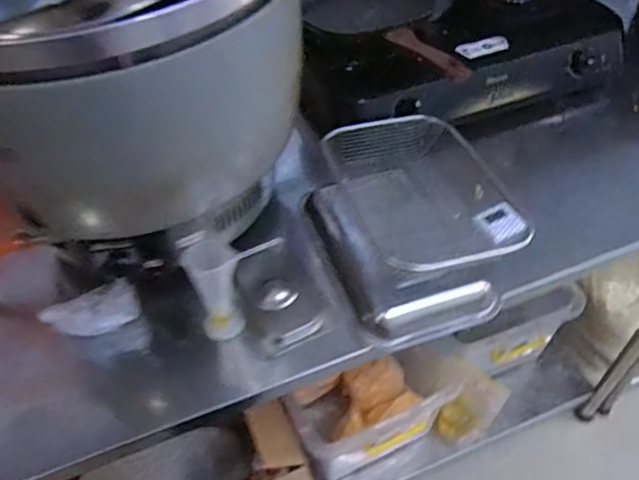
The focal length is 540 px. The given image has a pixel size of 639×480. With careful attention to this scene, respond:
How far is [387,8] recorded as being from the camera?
1.00 metres

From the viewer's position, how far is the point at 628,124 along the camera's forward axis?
3.156ft

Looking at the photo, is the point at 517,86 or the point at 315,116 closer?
the point at 517,86

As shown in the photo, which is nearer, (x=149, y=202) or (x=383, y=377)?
(x=149, y=202)

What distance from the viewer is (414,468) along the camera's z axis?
4.344 feet

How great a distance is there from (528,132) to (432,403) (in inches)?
21.85

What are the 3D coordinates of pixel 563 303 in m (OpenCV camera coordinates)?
(0.552, 0.143, 1.257)

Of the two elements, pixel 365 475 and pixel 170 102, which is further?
pixel 365 475

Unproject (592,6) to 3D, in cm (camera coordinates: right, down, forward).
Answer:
(49.9, -42.9, 99.2)

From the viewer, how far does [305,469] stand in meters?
1.05

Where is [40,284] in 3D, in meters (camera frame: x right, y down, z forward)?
(-0.454, 0.071, 0.860)

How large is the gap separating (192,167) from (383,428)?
70.8 cm

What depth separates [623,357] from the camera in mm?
1259

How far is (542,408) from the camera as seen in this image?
1.43 metres

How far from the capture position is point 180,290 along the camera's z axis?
2.698 ft

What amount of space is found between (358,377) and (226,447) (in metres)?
0.35

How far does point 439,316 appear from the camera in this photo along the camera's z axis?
70.1 cm

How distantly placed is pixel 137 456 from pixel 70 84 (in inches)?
30.39

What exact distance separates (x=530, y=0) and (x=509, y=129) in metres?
0.30

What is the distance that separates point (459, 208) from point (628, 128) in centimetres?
37.1

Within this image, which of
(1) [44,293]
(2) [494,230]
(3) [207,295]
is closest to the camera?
(3) [207,295]

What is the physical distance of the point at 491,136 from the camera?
95.7 centimetres

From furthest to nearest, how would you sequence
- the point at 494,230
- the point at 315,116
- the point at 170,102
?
the point at 315,116 → the point at 494,230 → the point at 170,102
